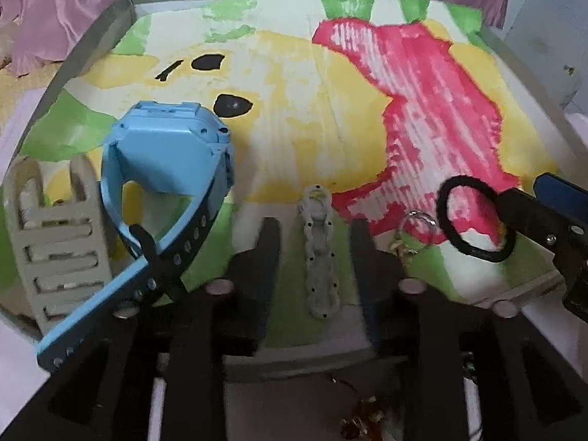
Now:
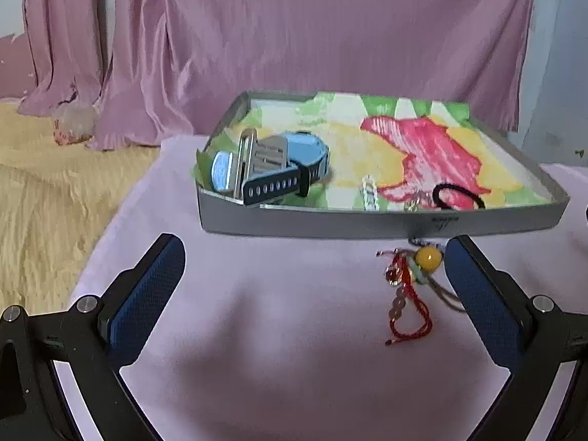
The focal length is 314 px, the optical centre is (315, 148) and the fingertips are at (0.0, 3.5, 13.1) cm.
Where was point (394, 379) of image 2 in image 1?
out of view
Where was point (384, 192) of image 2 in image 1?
[349, 209]
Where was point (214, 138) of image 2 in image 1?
[35, 123]
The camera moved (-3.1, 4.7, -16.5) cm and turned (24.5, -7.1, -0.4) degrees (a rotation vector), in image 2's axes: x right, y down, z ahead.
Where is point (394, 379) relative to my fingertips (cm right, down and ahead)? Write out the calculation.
In image 1: out of view, so can't triangulate
Depth by eye ~ 13.0 cm
Right of the camera ~ 4.2 cm
Down from the camera ~ 12.3 cm
From the fingertips = (right, down, depth) - fingertips = (4.2, 12.3, 13.0) - (0.0, 3.5, 13.1) = (4.2, 8.8, -0.1) cm
Between the fingers? no
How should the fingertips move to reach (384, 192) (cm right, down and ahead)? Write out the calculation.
In image 1: (349, 209)
Lens distortion: small
Corrected for the turn = (349, 209) rotated by (-24.5, 7.1, 0.4) degrees = (400, 376)
Shift in y = 376 - 192 = 184 px
Pixels from centre = 376 - 148 = 228 px
Depth = (focal length * move down - pixels from centre * move ahead) / shift = (314 * 4.7 - 228 * (-16.5)) / 184 = (1475.8 - (-3762)) / 184 = 5237.8 / 184 = 28.5 cm
Right of the camera ~ 6.4 cm
Down from the camera ~ 4.1 cm
From the fingertips = (right, down, depth) - fingertips = (6.4, 4.1, 28.5) - (0.0, 3.5, 13.1) = (6.4, 0.6, 15.4) cm
Between the fingers? no
